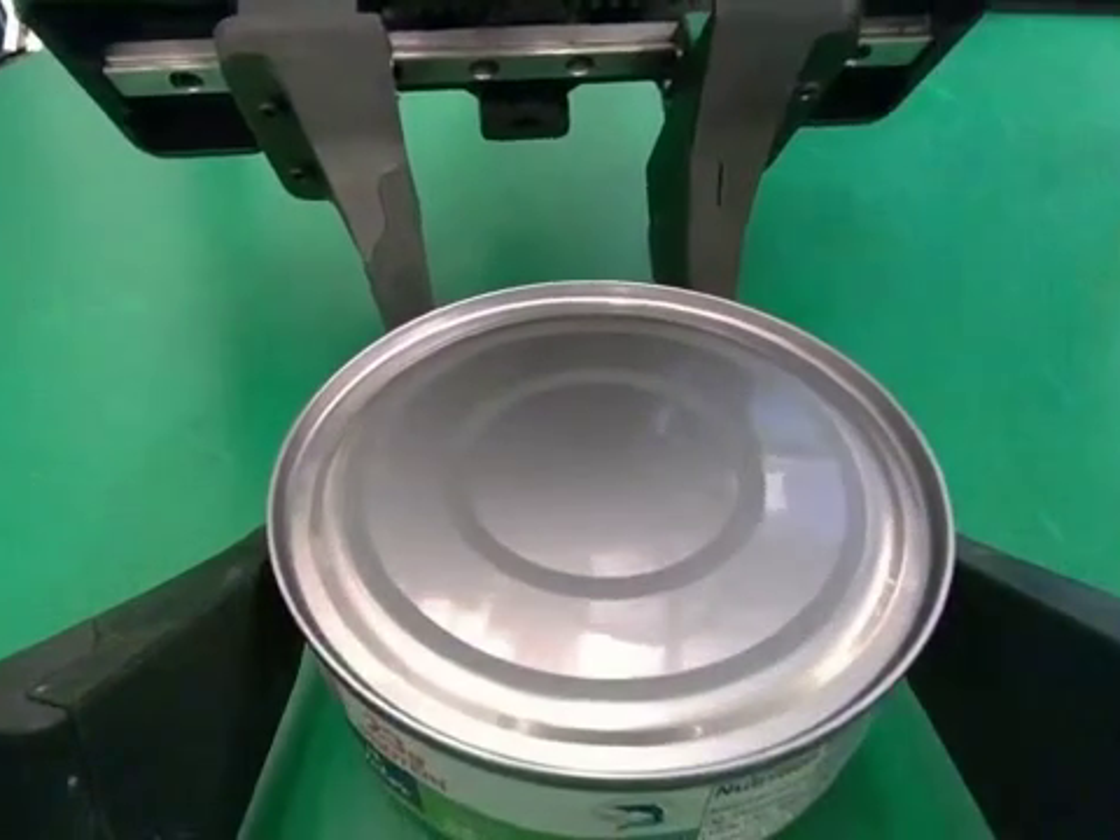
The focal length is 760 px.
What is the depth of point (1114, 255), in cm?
18.8
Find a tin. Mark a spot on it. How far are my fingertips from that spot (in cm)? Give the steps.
Where the fingertips would meet: pixel (596, 550), depth: about 10.9 cm
Tin: pixel (612, 509), depth: about 9.2 cm
Ahead = object depth - fingertip depth = 9.2 - 10.9 = -1.7 cm
Right of the fingertips: about 0.0 cm
Down from the fingertips: about -0.8 cm
Distance = sqrt(ahead^2 + right^2 + down^2) = sqrt((-1.7)^2 + 0.0^2 + (-0.8)^2) = 1.9 cm
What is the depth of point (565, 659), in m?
0.079
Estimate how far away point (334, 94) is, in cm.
12.8
